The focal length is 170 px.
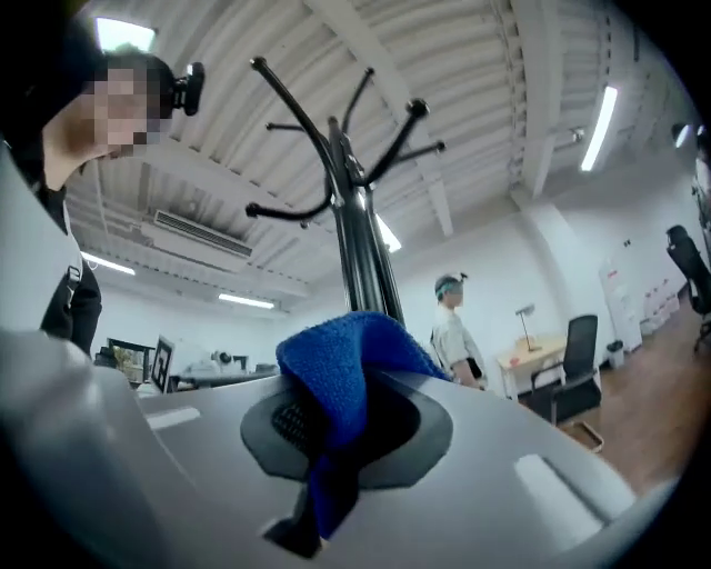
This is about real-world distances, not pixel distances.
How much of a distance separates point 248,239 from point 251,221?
42.6 cm

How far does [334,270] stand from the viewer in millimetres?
3823

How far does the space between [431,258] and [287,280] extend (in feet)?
10.04

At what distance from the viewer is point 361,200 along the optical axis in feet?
0.58

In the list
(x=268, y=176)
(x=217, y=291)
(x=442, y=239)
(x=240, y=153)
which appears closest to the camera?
(x=240, y=153)

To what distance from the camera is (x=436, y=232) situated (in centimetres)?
273.3

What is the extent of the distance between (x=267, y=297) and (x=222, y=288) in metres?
1.23

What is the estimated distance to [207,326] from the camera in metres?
3.25

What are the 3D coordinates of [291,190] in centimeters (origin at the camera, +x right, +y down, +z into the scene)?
(-74.0, -109.8, 182.6)

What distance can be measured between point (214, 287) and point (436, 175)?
4974mm

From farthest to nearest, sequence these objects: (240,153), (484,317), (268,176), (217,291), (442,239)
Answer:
(217,291) > (442,239) > (484,317) > (268,176) > (240,153)

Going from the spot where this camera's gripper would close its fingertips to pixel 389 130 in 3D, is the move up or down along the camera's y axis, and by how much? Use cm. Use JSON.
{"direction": "up", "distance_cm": 156.6}

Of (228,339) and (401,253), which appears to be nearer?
(401,253)

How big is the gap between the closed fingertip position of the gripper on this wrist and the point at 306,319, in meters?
4.22

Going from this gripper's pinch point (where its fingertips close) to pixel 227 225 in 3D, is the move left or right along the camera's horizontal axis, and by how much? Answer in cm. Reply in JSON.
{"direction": "left", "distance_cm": 182.3}

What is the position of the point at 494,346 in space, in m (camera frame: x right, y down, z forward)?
(2.033, 0.930, 1.895)

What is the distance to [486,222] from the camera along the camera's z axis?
2.27 meters

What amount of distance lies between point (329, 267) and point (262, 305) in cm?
174.5

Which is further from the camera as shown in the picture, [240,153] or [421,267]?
[421,267]

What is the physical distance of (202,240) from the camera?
178.8cm

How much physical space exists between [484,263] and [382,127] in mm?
2339

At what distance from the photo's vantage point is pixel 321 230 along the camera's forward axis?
2.49 m

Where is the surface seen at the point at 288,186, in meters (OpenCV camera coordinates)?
(-0.764, -1.127, 1.765)

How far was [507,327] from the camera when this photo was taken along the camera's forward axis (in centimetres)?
185.9

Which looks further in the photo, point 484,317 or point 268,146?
point 484,317

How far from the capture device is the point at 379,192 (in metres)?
2.06

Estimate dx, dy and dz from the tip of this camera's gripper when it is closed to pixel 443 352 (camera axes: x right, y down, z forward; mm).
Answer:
(628, 437, 910)
